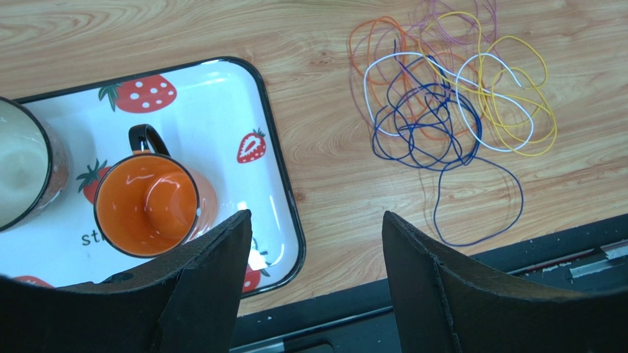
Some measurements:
the orange mug @ (147, 202) distance from lens (mm):
340
the strawberry-print tray @ (221, 96) z distance from camera (mm):
366
the spot at pixel (289, 98)–the spot at pixel (20, 211) distance (mm):
307
the bowl @ (18, 172) depth (from camera) (mm):
331
depth to the spot at pixel (20, 211) (mm):
326
farther-by the spot at pixel (384, 72) vs the spot at pixel (193, 254) (mm):
303
